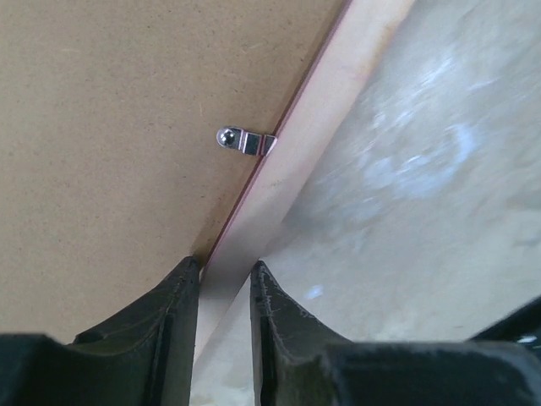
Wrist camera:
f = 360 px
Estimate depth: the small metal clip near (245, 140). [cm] About 13.2cm from the camera.
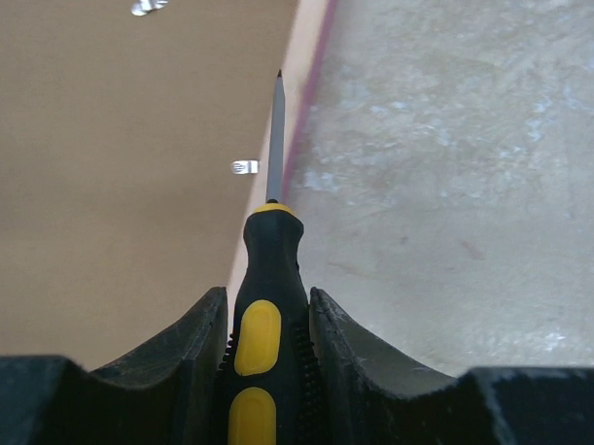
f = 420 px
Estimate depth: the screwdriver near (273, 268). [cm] About 12.7cm from the camera.
